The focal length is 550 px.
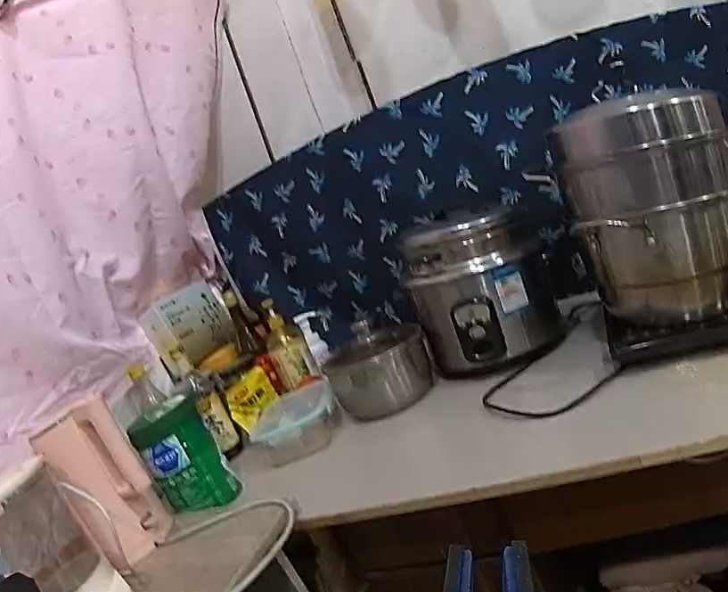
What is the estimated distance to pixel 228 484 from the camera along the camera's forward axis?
843 mm

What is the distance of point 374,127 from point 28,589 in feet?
3.513

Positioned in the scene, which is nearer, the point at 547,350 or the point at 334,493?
the point at 334,493

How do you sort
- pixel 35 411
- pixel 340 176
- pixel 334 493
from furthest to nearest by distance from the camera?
pixel 340 176 → pixel 35 411 → pixel 334 493

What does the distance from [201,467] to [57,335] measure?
1.195ft

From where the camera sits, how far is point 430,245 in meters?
0.889

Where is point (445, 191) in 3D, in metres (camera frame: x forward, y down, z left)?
(1.112, -0.216, -0.158)

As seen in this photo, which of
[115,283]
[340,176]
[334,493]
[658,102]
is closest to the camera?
[658,102]

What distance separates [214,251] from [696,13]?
118.8cm

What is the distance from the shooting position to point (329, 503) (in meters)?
0.703

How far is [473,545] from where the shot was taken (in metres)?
0.745

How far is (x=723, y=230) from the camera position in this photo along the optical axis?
63.3 centimetres

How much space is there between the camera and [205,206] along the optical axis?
1333 millimetres

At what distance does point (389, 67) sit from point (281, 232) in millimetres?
447

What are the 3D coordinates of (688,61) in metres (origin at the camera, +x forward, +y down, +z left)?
(0.866, -0.491, -0.572)

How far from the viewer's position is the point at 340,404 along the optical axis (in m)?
0.958

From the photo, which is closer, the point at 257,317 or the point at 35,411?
the point at 35,411

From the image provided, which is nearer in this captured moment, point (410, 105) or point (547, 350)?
point (547, 350)

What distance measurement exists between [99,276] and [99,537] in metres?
0.555

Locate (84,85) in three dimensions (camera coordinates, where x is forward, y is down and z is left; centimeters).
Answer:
(102.1, -47.8, 61.4)

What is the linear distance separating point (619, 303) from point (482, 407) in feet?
0.843

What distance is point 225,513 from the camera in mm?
735

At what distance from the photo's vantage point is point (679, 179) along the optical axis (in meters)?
0.626
